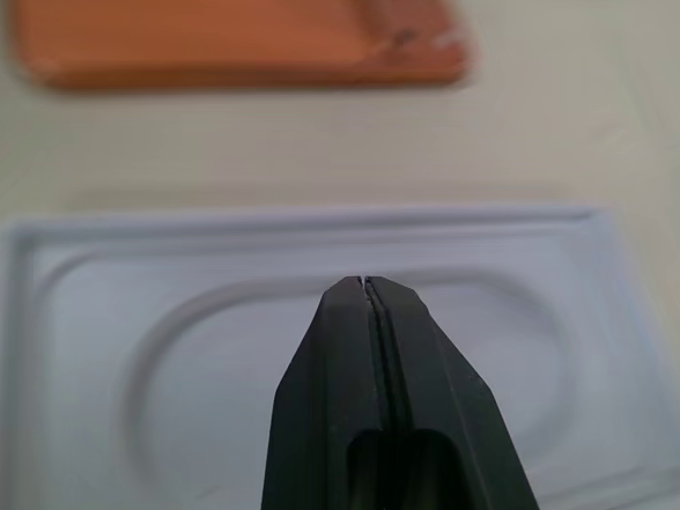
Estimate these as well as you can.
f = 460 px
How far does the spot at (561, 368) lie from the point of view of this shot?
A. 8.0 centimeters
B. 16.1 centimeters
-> B
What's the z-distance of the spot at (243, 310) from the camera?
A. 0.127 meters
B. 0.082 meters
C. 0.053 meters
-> A
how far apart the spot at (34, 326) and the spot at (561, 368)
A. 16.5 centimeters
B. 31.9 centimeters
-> A
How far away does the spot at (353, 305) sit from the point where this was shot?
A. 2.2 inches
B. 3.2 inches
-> B
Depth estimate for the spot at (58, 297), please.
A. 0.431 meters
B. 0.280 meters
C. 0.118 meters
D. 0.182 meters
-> C
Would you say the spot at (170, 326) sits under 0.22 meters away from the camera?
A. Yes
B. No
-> A
